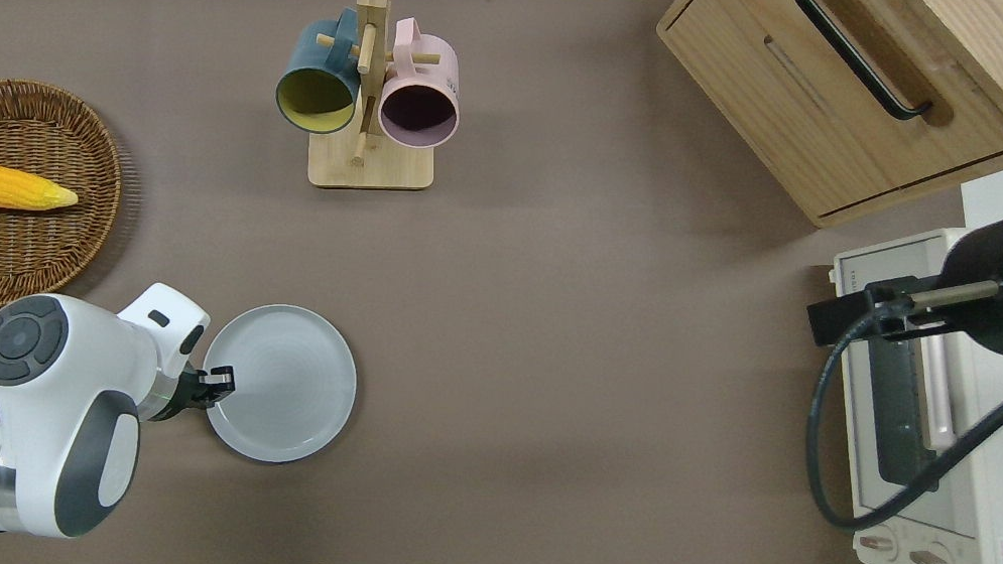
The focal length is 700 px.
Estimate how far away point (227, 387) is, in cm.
74.4
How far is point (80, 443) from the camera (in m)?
0.51
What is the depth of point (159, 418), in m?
0.69
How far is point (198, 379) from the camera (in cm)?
71.9
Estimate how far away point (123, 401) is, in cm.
54.7
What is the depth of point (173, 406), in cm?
68.1
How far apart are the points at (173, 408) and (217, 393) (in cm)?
8.0
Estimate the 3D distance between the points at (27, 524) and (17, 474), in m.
0.04
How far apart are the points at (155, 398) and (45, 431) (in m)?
0.14
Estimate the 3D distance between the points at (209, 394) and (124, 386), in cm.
22.0
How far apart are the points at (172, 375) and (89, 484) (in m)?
0.15
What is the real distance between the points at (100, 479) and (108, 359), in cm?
8.9
